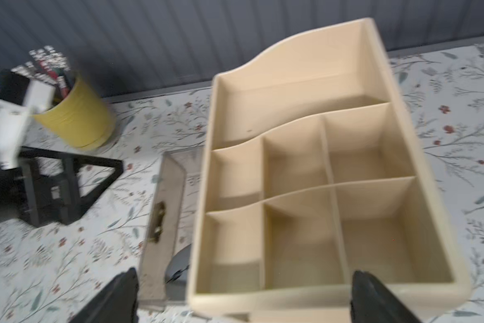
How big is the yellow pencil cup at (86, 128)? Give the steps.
Physical size ≈ 12.1 cm
Endpoints: (61, 101), (101, 144)
Size in the image = √((101 - 61)² + (144 - 101)²) = 59 px
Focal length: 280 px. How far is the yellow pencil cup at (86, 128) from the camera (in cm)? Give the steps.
Distance = focal length × physical size / size in the image = 280 × 12.1 / 59 = 57.4 cm
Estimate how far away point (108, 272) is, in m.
0.482
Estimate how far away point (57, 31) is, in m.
0.615
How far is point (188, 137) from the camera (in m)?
0.606
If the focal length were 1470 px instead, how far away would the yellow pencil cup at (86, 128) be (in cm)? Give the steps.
Distance = focal length × physical size / size in the image = 1470 × 12.1 / 59 = 301.5 cm
